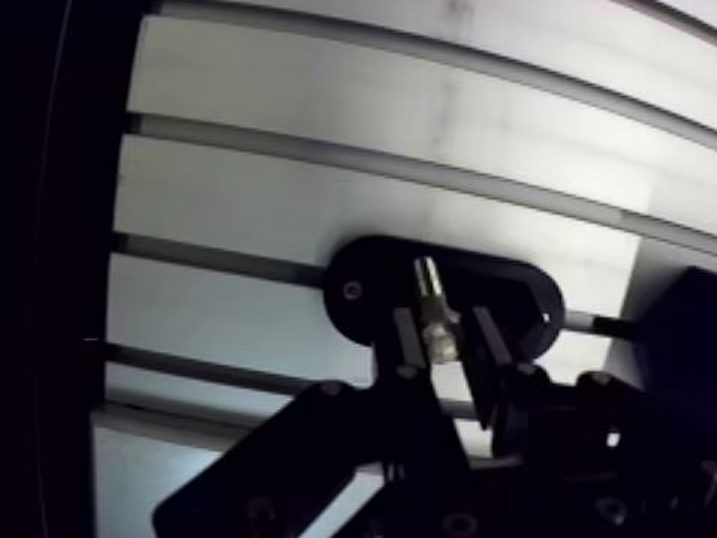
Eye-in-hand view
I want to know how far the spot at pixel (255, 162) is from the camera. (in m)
0.222 meters.
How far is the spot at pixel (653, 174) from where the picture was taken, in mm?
235 millimeters.
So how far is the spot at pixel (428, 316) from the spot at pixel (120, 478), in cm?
16.3 centimeters.
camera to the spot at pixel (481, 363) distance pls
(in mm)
153 millimeters.
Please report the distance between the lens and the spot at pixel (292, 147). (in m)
0.227 meters.
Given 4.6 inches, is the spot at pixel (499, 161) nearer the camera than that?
No.
